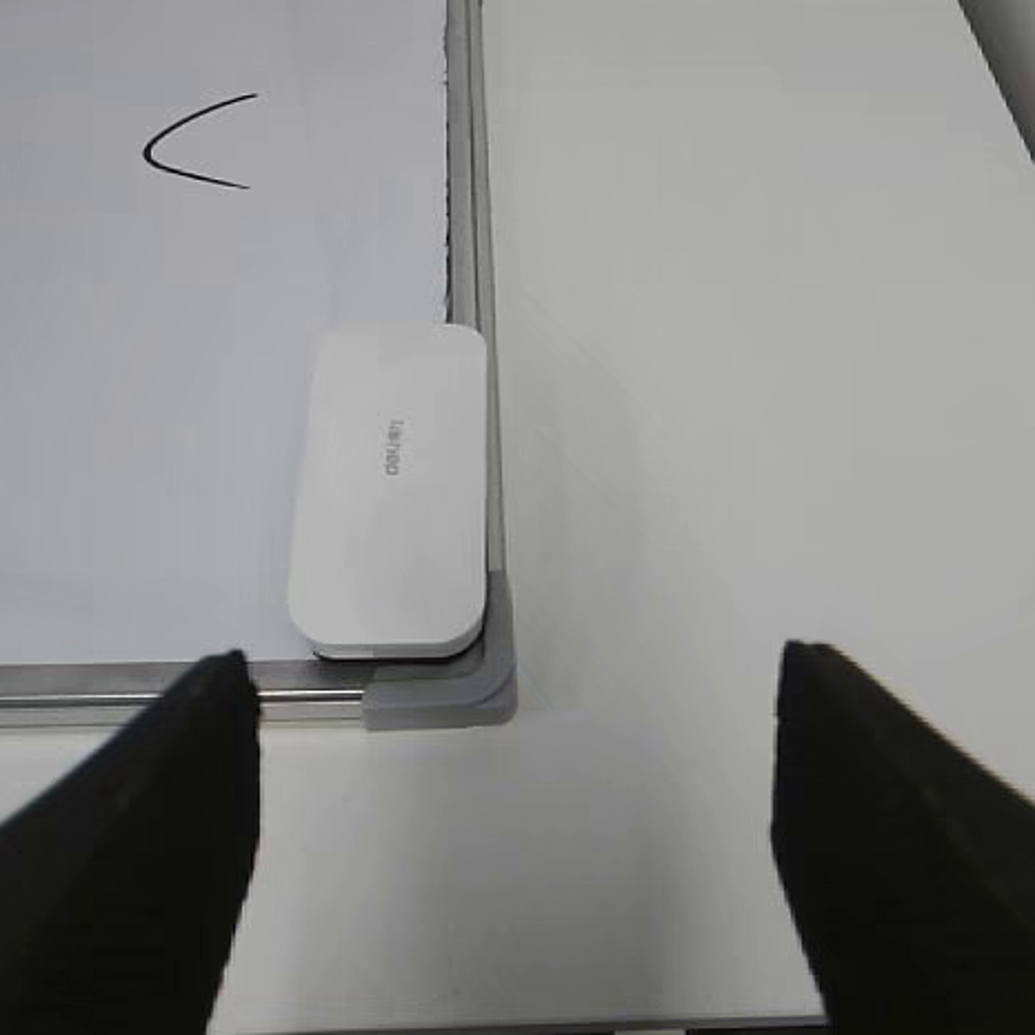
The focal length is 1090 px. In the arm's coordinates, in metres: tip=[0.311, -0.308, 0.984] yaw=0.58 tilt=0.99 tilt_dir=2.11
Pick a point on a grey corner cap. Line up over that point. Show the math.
Grey corner cap: pixel (451, 696)
Going straight down, the gripper lands at: (453, 995)
Gap right in the image ≈ -0.003 m
Gap up in the image ≈ 0.078 m
Image right, in the arm's axes = (cos(yaw), sin(yaw)) = (cos(0.58), sin(0.58)) = (0.836, 0.548)
Image up, in the arm's axes = (-sin(yaw), cos(yaw)) = (-0.548, 0.836)
Move = gap right * image right + gap up * image up = -0.003 * (0.836, 0.548) + 0.078 * (-0.548, 0.836) = (-0.045, 0.064) m
Goal = tip + move = (0.311, -0.308) + (-0.045, 0.064) = (0.266, -0.244) m
Distance to move = sqrt((-0.045)^2 + 0.064^2) = 0.078 m
Lined up before moving (within 0.02 m)? 0.078 >= 0.02, so no
